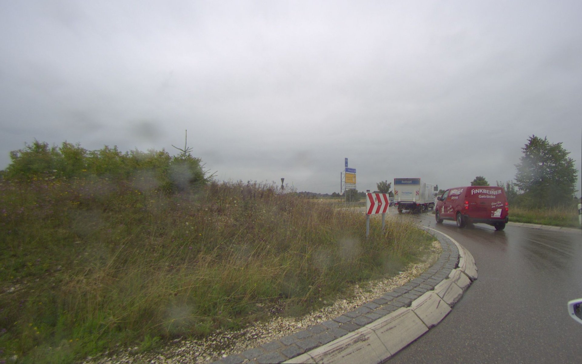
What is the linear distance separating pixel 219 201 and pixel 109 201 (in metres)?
2.35

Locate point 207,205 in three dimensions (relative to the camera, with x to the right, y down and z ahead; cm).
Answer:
(-203, 48, 705)

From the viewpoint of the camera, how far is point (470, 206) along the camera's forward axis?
13.1 m

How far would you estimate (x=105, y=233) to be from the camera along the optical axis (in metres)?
5.15

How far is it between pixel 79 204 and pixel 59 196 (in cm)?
41

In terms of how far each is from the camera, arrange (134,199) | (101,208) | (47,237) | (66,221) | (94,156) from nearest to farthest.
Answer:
1. (47,237)
2. (66,221)
3. (101,208)
4. (134,199)
5. (94,156)

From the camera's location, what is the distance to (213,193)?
8.41 m

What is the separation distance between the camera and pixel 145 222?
19.0 feet

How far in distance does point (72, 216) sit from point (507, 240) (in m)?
15.2

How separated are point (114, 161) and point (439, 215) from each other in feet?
52.4

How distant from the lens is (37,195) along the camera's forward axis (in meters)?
5.90

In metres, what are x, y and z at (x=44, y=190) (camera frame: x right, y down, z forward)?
(-5.40, 0.13, 6.48)

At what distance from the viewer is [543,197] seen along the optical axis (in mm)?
24049

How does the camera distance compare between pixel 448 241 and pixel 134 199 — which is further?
pixel 448 241

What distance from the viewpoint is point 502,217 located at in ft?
42.1

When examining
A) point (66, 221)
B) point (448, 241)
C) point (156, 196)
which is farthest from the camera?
point (448, 241)

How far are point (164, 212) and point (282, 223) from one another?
2490 millimetres

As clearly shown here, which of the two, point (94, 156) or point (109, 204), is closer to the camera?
point (109, 204)

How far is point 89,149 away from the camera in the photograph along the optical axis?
454 inches

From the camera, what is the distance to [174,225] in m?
5.75

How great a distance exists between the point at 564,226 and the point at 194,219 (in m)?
16.4

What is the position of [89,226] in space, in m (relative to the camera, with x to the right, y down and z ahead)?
(-3.62, 0.71, 5.30)

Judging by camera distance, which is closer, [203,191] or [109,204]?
[109,204]
